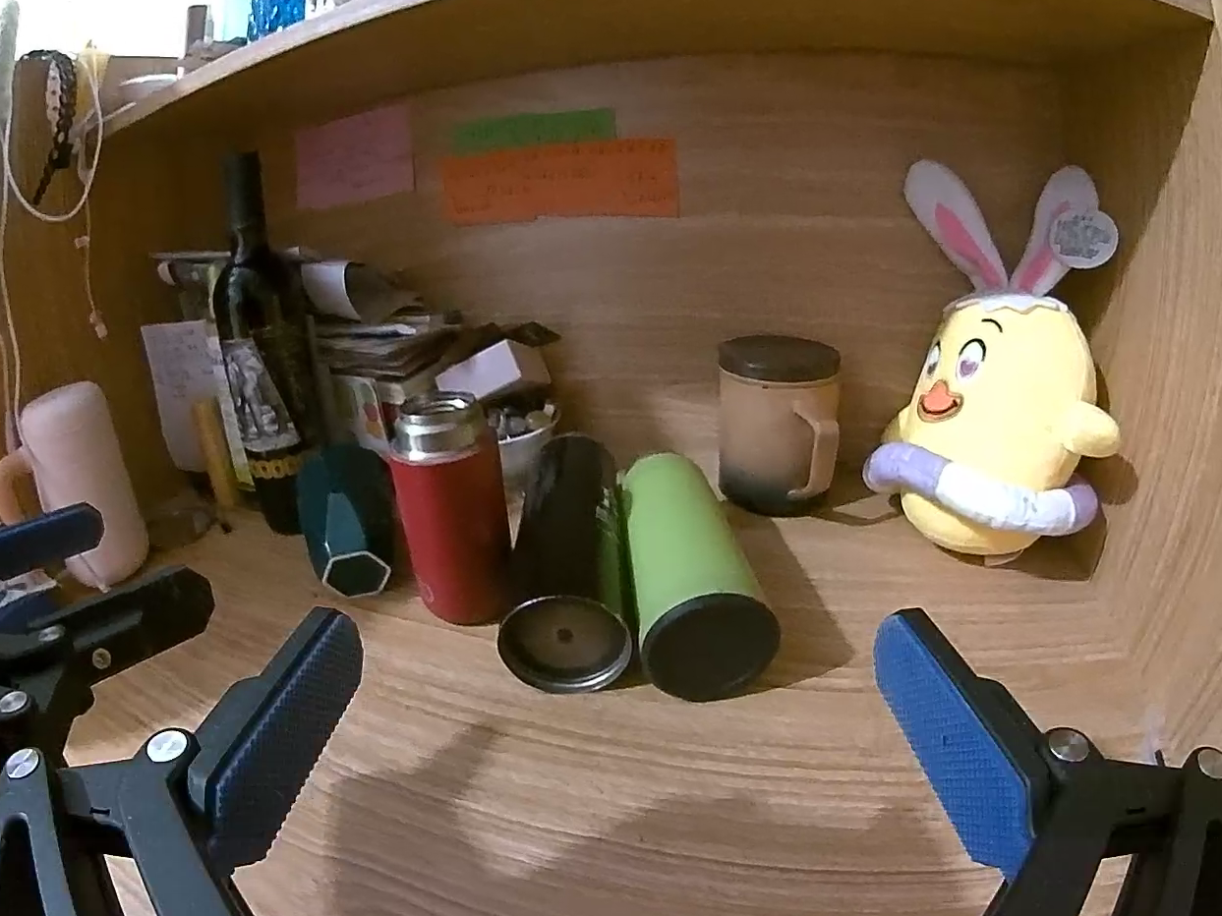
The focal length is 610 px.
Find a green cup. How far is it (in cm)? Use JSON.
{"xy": [707, 628], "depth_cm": 26.6}
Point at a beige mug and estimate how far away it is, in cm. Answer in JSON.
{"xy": [778, 384], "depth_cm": 39.7}
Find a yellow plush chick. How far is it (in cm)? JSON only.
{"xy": [985, 446], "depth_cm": 31.3}
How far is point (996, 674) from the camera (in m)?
0.268
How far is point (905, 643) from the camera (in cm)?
9.9
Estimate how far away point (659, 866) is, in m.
0.197
